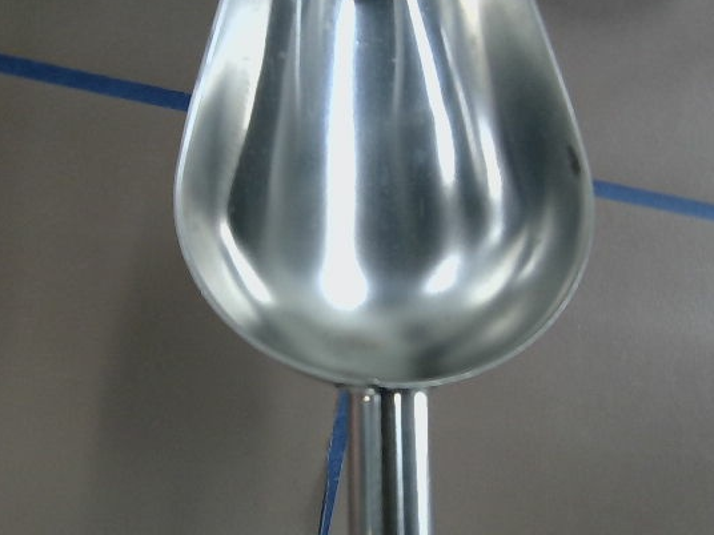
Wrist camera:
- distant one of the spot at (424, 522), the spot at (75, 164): the spot at (75, 164)
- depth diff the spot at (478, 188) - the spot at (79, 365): -179 mm
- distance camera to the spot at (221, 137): 157 mm
